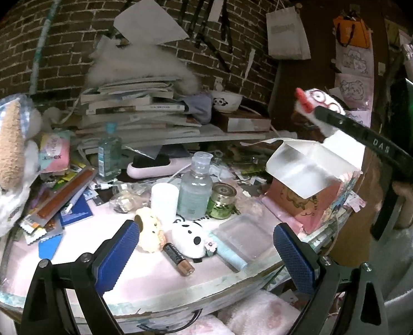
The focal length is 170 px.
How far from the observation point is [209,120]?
0.499 metres

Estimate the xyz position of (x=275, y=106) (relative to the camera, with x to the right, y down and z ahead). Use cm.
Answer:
(38.7, -34.6, 86.8)

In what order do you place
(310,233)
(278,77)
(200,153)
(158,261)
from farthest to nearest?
(278,77) → (310,233) → (200,153) → (158,261)

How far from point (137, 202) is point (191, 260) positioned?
5.34 inches

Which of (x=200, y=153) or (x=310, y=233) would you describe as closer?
(x=200, y=153)

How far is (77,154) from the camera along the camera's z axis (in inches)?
11.72

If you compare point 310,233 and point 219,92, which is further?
point 219,92

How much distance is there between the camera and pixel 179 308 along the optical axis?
0.443ft

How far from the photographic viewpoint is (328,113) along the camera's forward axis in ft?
0.465

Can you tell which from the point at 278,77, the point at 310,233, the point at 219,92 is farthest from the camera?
the point at 278,77

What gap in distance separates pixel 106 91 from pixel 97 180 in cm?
21.3

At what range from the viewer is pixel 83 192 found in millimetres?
246

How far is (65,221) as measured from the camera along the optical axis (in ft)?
0.587

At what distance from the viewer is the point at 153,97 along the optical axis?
0.428 m

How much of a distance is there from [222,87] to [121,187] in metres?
0.679

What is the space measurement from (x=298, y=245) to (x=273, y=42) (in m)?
0.952

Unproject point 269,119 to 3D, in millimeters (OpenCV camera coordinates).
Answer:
(201, -154, 511)

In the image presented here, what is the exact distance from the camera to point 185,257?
195mm

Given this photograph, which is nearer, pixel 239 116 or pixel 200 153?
pixel 200 153

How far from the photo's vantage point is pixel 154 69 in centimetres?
43.7

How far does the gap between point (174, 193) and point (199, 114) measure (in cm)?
31.2

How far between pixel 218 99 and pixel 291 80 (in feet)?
1.820

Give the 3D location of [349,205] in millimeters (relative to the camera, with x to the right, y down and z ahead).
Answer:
(491, 124, 422)
